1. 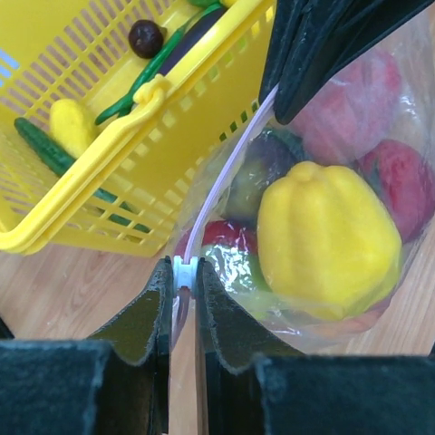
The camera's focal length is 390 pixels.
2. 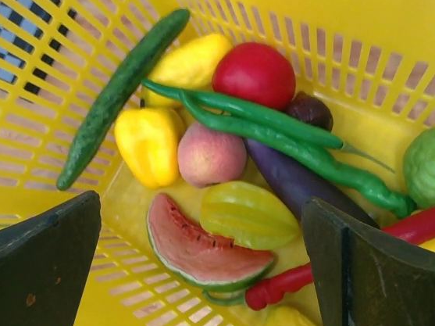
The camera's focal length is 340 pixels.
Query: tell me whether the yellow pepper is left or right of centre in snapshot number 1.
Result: Right
